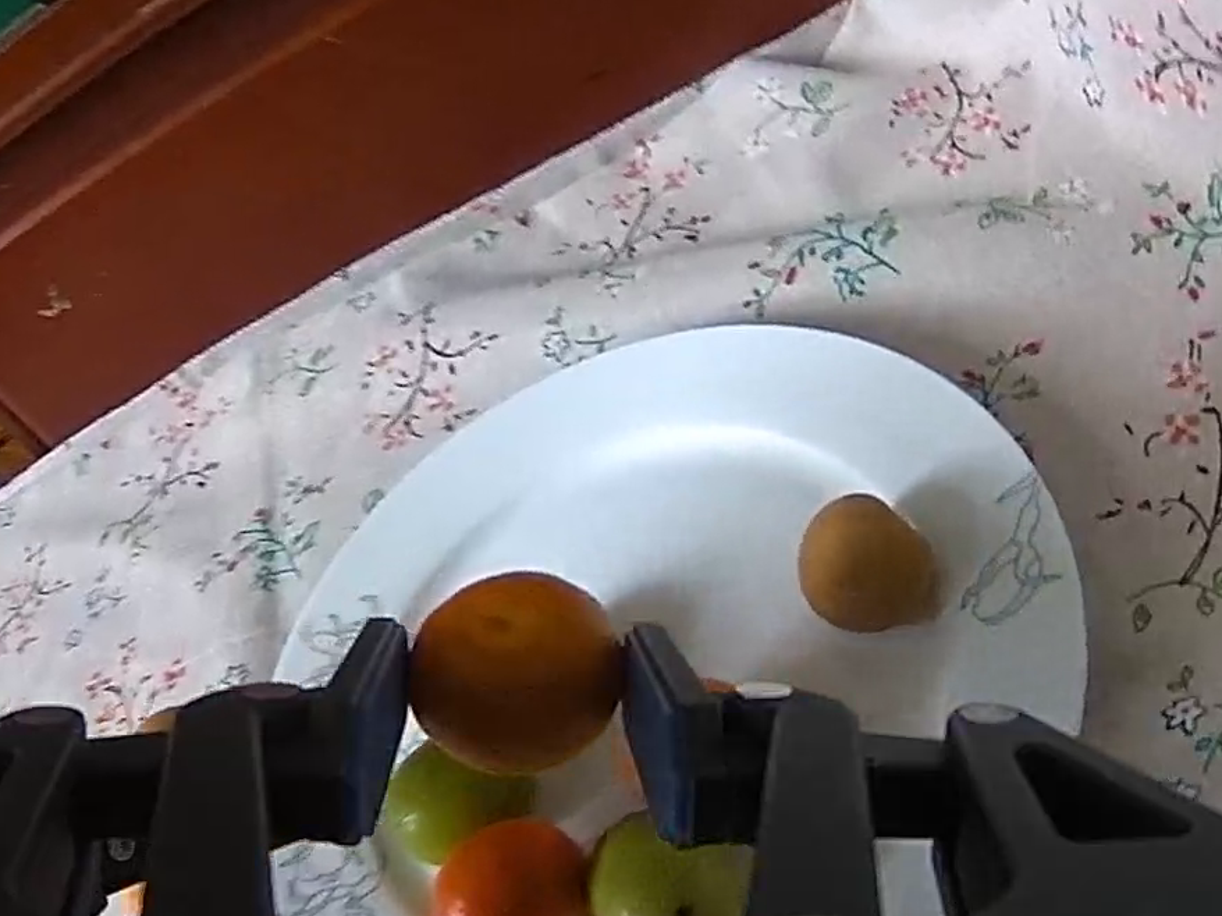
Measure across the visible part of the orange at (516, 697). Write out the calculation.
Physical span: about 2.8 cm
Edges: (516, 572), (516, 773)
Span in the image = 773 - 572 = 201 px
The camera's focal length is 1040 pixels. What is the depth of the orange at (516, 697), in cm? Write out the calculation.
Depth = focal length * physical span / span in the image = 1040 * 2.8 / 201 = 14.5 cm
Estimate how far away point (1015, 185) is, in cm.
27.9
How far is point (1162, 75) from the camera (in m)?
0.23
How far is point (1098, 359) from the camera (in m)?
0.23
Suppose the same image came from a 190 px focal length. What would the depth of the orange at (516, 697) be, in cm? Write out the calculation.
Depth = focal length * physical span / span in the image = 190 * 2.8 / 201 = 2.6 cm
